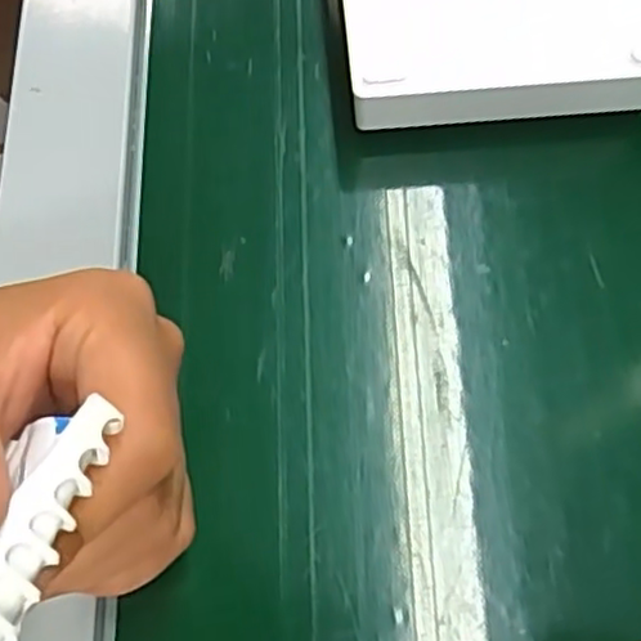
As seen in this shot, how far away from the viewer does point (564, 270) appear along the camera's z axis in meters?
0.252

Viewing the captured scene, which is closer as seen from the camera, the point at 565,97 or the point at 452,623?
the point at 452,623

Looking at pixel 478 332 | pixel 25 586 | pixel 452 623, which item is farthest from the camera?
pixel 478 332

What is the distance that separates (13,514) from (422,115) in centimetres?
16.9

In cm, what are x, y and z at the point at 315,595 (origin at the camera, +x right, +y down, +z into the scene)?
(-0.1, 7.2, 22.2)

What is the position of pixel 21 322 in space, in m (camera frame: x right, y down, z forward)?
(-0.064, 0.000, 0.174)

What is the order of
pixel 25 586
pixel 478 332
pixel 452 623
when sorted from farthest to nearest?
pixel 478 332
pixel 452 623
pixel 25 586

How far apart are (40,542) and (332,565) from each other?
104mm

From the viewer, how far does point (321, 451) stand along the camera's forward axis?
23.4 centimetres

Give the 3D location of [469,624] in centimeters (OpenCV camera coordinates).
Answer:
(3.8, 7.8, 21.9)

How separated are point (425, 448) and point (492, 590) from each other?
0.131 feet

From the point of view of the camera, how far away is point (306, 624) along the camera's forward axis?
0.221 metres

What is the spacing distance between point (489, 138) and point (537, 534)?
126 mm

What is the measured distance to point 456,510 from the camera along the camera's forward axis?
228 millimetres

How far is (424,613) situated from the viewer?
0.219 metres

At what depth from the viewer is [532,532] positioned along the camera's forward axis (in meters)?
0.226

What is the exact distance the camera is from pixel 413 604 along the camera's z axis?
220 mm

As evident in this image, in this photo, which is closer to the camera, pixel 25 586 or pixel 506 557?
pixel 25 586

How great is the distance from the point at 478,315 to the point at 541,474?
0.048 metres

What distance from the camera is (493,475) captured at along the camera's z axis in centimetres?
23.1

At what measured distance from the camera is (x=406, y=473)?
23.1cm

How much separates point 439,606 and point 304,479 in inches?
1.88
